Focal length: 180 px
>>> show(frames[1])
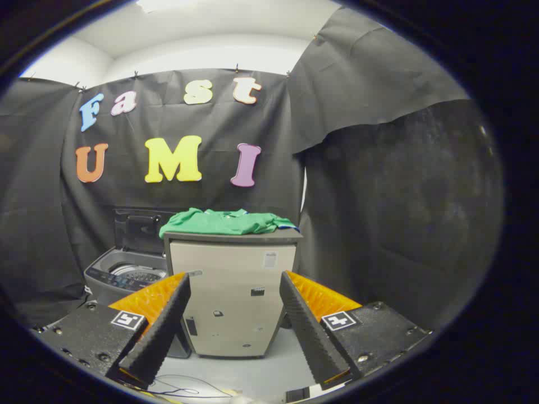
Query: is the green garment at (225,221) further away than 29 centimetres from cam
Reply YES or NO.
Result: YES
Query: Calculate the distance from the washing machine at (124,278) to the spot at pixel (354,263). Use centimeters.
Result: 92.3
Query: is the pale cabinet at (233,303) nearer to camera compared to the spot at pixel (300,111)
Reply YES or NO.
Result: YES
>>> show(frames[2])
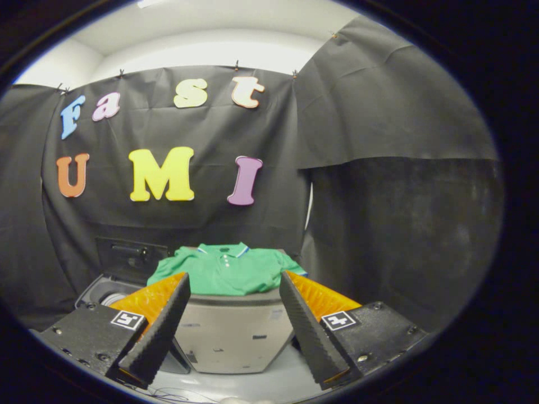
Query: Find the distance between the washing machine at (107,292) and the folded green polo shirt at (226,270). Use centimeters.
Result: 63.0
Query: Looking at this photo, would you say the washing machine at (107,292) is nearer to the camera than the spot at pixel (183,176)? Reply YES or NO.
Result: YES
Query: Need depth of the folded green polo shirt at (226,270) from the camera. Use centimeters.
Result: 42.0
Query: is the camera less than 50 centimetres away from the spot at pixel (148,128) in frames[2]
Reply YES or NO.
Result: NO
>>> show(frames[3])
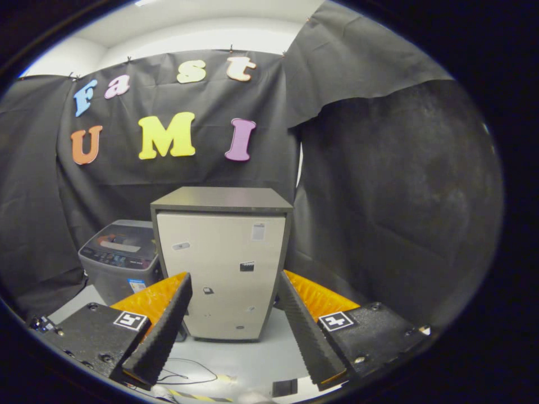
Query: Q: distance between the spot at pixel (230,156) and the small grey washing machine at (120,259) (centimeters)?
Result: 85.0
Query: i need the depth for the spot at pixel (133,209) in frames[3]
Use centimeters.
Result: 94.3
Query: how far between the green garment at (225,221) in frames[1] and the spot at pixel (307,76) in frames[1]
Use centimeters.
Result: 96.7
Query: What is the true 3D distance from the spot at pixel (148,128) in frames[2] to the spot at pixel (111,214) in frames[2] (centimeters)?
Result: 59.6
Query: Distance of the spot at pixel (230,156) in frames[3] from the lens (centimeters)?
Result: 102.3
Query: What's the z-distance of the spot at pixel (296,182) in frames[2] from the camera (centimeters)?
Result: 92.9
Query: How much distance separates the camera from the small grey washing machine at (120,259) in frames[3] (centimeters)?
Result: 45.6
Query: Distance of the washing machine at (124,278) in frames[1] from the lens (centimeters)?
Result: 44.5
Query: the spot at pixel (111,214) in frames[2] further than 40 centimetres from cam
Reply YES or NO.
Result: YES
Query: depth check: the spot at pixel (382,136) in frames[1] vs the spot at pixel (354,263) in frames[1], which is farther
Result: spot at pixel (354,263) in frames[1]
